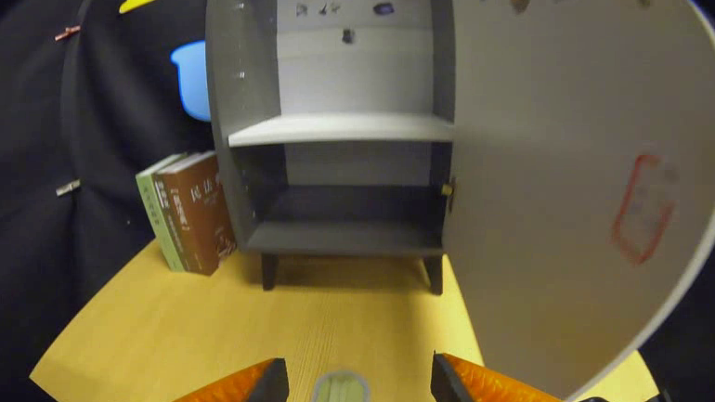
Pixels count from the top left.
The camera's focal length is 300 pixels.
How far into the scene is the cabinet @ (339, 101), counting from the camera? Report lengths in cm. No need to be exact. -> 66cm.
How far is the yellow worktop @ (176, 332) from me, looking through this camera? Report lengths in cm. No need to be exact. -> 43cm.
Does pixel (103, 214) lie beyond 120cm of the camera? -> No.
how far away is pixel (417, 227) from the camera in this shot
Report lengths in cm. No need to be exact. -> 54cm.
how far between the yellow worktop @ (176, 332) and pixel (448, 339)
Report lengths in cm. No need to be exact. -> 47cm.
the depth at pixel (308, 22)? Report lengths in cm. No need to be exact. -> 58cm.
